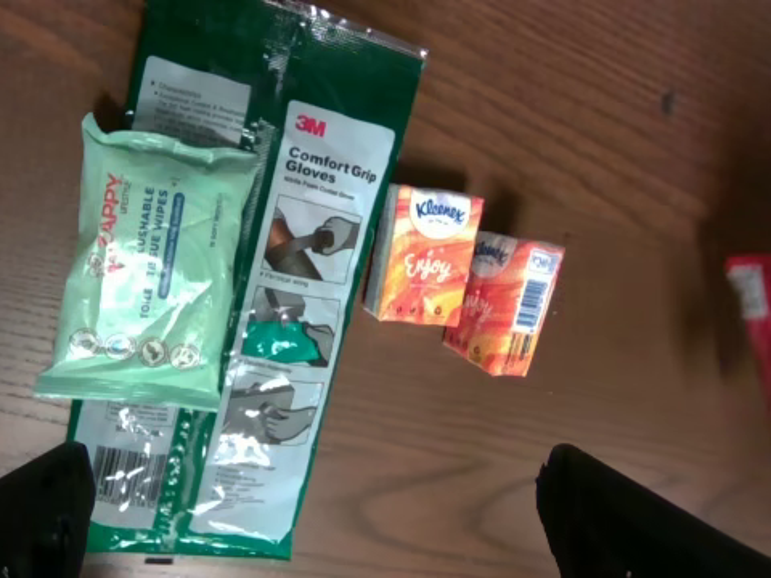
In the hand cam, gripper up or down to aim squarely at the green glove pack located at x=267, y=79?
Up.
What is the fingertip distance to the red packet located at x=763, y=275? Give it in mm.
Approx. 370 mm.
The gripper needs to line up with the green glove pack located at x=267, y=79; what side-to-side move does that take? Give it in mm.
22 mm left.
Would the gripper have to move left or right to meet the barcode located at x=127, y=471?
Left.
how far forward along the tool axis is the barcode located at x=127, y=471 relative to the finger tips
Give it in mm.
Approx. 133 mm.
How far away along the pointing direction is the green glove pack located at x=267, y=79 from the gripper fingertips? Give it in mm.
Approx. 202 mm.
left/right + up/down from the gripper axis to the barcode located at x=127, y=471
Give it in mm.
97 mm left / 134 mm down.
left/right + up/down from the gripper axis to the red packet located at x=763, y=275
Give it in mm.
285 mm right / 63 mm down.
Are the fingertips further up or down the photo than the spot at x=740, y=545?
Up.
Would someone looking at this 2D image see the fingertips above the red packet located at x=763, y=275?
No.
